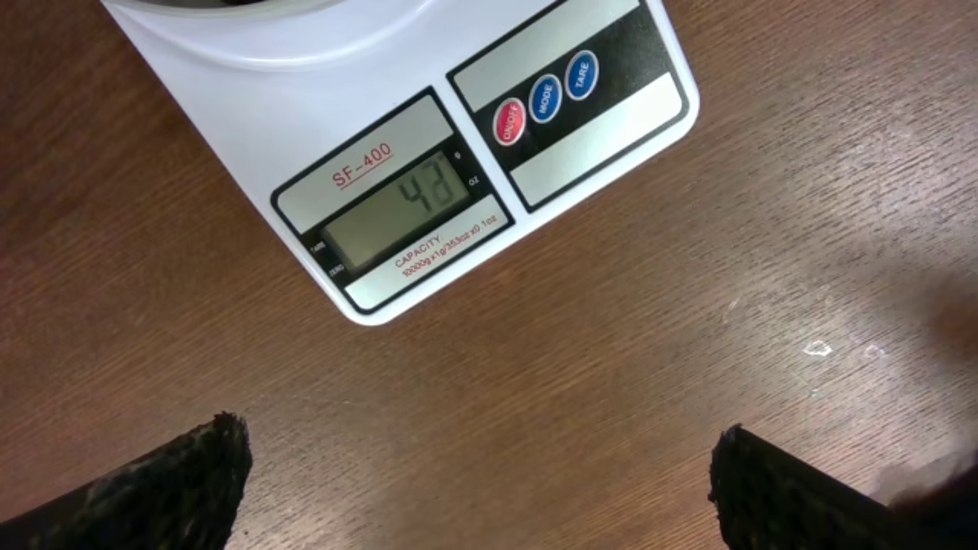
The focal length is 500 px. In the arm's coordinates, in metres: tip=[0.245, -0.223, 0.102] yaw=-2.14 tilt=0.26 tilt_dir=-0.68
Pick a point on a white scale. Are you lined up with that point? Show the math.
White scale: pixel (416, 122)
Where the gripper would land: (479, 302)
Gap right in the picture ≈ -0.022 m
Gap up in the picture ≈ 0.069 m
Picture right, in the arm's axes = (cos(yaw), sin(yaw)) = (cos(-2.14), sin(-2.14)) = (-0.539, -0.842)
Picture up, in the arm's axes = (-sin(yaw), cos(yaw)) = (0.842, -0.539)
Move = gap right * picture right + gap up * picture up = -0.022 * (-0.539, -0.842) + 0.069 * (0.842, -0.539) = (0.070, -0.019) m
New position = tip + move = (0.245, -0.223) + (0.070, -0.019) = (0.315, -0.242) m
Distance to move = sqrt(0.070^2 + (-0.019)^2) = 0.073 m
Lined up (within 0.02 m)? 0.073 >= 0.02, so no
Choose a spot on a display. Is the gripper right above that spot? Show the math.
Display: pixel (425, 191)
Where the gripper would land: (479, 302)
Gap right in the picture ≈ -0.019 m
Gap up in the picture ≈ 0.046 m
Picture right, in the arm's axes = (cos(yaw), sin(yaw)) = (cos(-2.14), sin(-2.14)) = (-0.539, -0.842)
Picture up, in the arm's axes = (-sin(yaw), cos(yaw)) = (0.842, -0.539)
Move = gap right * picture right + gap up * picture up = -0.019 * (-0.539, -0.842) + 0.046 * (0.842, -0.539) = (0.049, -0.009) m
New position = tip + move = (0.245, -0.223) + (0.049, -0.009) = (0.294, -0.232) m
Distance to move = sqrt(0.049^2 + (-0.009)^2) = 0.050 m
Lined up (within 0.02 m)? 0.050 >= 0.02, so no
